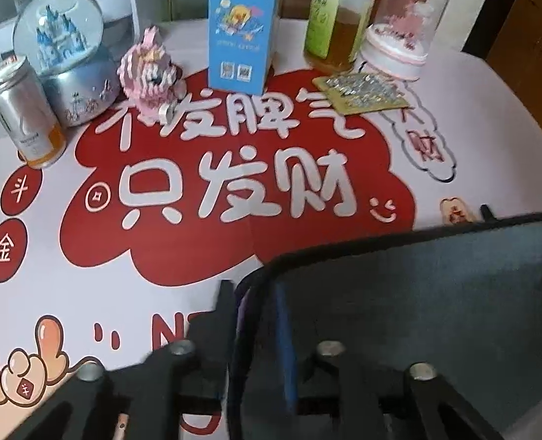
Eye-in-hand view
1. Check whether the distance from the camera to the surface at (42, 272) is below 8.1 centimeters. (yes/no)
no
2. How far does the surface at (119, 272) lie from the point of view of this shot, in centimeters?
20.8 centimeters
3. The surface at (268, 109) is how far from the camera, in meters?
0.313 meters
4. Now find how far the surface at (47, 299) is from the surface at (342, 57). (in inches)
16.1 inches
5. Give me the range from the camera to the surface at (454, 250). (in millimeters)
241 millimeters
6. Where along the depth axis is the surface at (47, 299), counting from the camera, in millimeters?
186 millimeters
